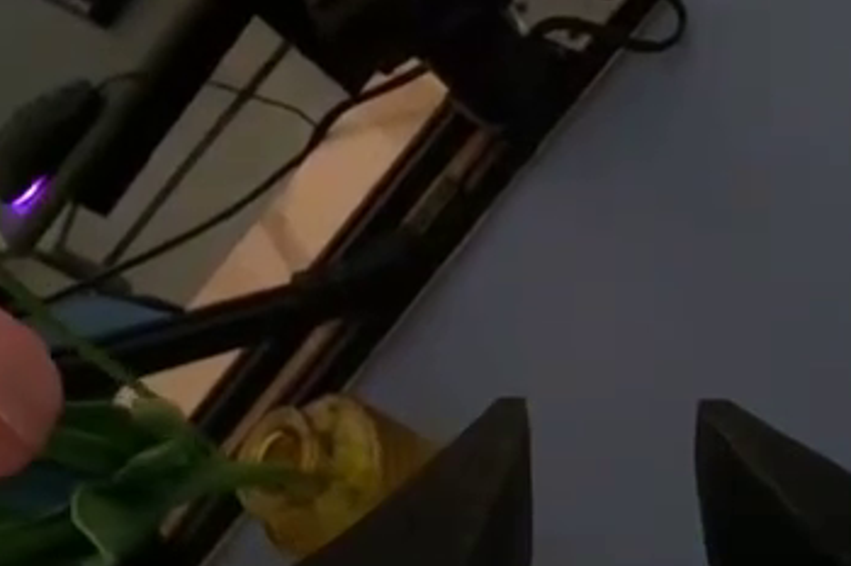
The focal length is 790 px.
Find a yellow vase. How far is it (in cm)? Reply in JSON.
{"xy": [317, 450], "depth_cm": 33.6}
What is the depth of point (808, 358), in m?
0.332
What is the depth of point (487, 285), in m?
0.442
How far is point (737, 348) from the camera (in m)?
0.350
